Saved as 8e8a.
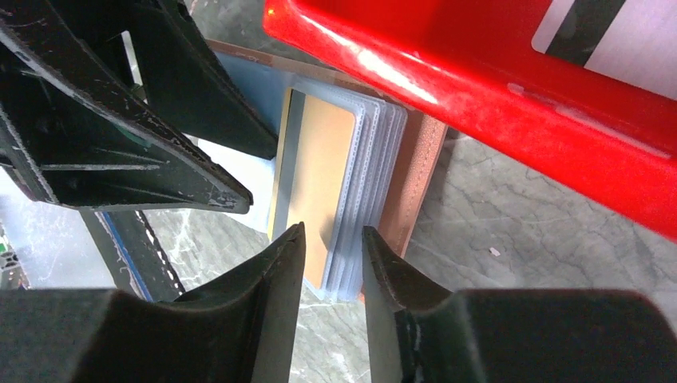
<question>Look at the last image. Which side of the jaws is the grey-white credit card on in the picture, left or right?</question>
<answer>right</answer>
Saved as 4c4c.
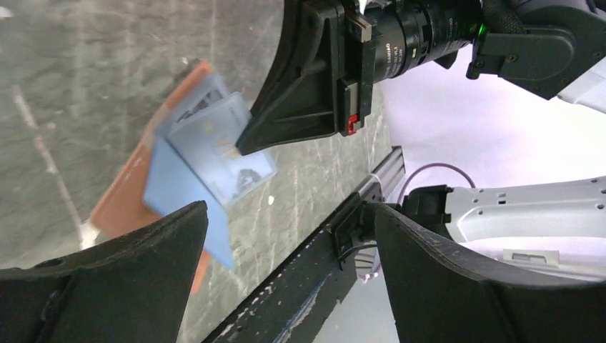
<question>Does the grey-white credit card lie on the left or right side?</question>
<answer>left</answer>
